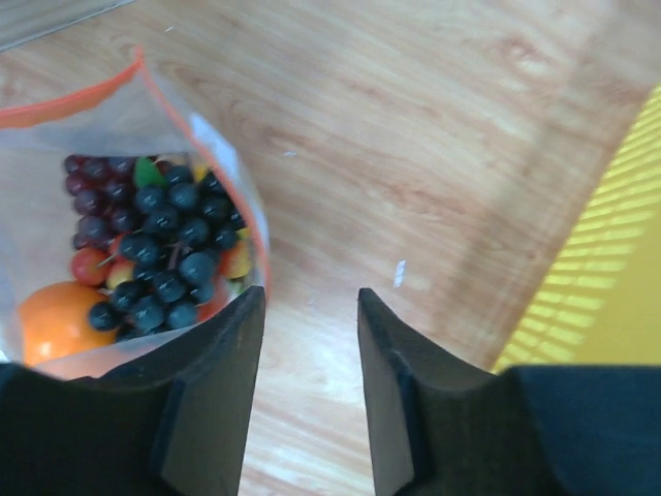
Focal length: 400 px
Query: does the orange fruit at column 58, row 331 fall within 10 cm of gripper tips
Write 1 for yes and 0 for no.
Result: 0
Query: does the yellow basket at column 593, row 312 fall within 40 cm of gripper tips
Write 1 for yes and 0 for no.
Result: 1
